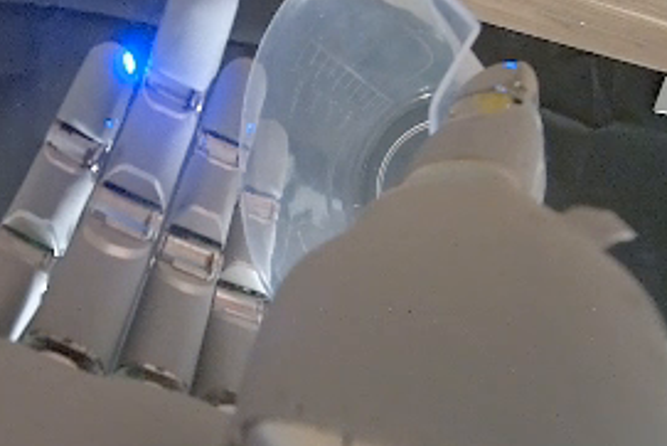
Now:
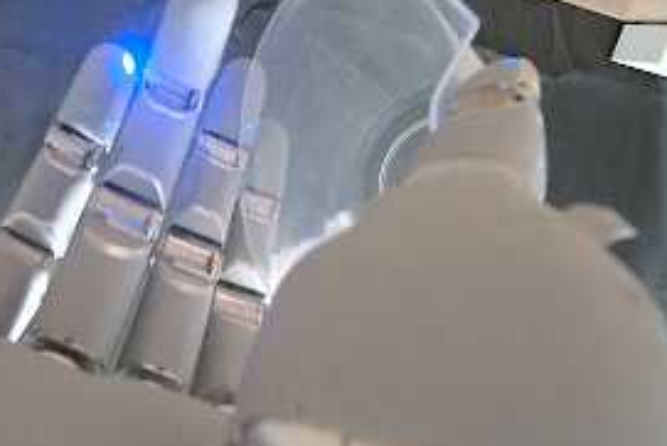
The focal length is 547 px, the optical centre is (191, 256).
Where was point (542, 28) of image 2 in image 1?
[581, 80]
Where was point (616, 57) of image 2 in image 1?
[659, 108]
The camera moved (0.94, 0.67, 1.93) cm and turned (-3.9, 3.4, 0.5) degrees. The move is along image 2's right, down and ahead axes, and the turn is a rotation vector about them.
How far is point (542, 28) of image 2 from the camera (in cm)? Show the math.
Match in image 1: (581, 80)
Lens distortion: small, but non-square pixels can throw off triangulation
Depth by eye ≈ 66.3 cm
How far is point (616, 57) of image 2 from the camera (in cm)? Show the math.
Match in image 1: (659, 108)
Lens distortion: small, but non-square pixels can throw off triangulation
Depth by eye ≈ 70.2 cm
